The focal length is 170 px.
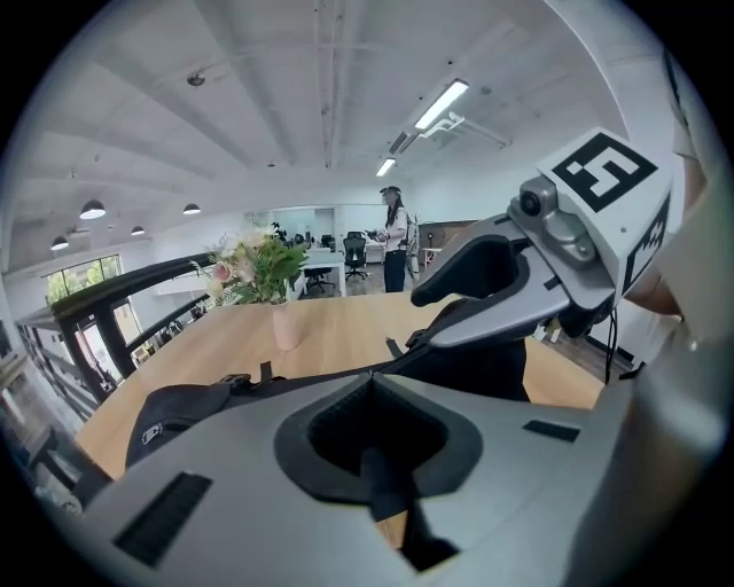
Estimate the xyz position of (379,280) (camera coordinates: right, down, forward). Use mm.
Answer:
(260, -254, 3975)

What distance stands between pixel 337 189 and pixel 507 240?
18.843 ft

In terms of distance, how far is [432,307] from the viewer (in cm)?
65.9

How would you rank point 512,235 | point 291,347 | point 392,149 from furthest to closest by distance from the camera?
point 392,149
point 291,347
point 512,235

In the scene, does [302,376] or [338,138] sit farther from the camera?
[338,138]

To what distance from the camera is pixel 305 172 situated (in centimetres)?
449.0

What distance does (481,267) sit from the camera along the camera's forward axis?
0.452ft

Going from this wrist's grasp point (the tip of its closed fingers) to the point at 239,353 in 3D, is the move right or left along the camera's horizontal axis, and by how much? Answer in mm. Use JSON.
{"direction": "left", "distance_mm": 354}

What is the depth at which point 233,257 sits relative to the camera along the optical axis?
25.9cm

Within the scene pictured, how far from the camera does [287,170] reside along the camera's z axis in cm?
434.4

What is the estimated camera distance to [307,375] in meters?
0.34

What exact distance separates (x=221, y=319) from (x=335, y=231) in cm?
508.5

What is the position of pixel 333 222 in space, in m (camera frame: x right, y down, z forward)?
(-1.088, -2.152, 5.168)

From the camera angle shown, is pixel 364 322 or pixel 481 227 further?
pixel 364 322

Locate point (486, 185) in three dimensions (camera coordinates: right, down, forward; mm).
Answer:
(2290, -2048, 2628)

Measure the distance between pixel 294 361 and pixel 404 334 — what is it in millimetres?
306

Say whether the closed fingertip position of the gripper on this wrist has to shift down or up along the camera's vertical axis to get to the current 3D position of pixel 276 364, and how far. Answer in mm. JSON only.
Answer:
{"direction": "down", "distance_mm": 120}

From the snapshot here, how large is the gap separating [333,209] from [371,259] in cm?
199.6

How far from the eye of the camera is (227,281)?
0.26 metres

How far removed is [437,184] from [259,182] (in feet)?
16.81

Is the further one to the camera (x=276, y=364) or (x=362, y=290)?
(x=362, y=290)

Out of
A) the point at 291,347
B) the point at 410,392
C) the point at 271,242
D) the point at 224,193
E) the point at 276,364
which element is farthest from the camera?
the point at 224,193

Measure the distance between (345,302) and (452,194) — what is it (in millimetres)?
4172

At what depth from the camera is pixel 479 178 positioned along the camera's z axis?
2.72 metres

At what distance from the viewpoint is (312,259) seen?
2.32 metres

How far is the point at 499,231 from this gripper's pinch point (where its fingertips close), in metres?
0.14

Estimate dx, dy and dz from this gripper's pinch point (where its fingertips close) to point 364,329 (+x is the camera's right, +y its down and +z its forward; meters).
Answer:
(-0.019, 0.064, 0.409)
